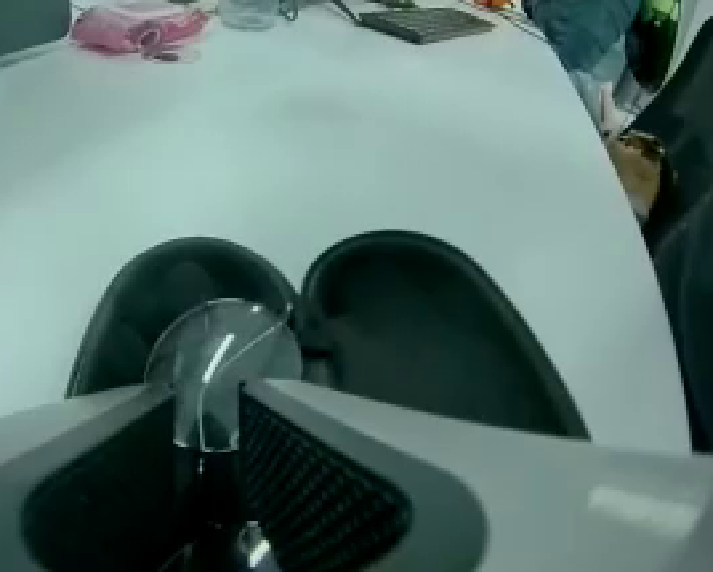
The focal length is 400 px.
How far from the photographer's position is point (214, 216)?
0.212 metres

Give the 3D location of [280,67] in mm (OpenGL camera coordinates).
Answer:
(-70, 237, -397)

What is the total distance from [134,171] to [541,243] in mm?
276

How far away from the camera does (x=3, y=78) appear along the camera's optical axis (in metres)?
0.238

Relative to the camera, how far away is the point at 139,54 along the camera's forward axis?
0.338 m

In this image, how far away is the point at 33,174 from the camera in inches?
7.16

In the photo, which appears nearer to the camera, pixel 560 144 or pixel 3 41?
pixel 3 41

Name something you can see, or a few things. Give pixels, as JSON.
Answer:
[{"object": "glasses", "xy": [203, 349]}, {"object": "case", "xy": [424, 325]}]

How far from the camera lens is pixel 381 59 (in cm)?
49.9

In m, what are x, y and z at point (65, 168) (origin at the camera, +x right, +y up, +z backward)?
(-0.175, 0.067, -0.194)

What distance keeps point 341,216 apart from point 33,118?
0.242 meters

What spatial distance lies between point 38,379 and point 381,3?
982 mm

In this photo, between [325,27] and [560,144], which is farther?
[325,27]

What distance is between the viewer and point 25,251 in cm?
15.1

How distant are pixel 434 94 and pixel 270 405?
436mm

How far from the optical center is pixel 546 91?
591 mm

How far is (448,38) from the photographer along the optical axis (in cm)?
68.5

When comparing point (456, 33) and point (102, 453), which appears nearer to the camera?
point (102, 453)
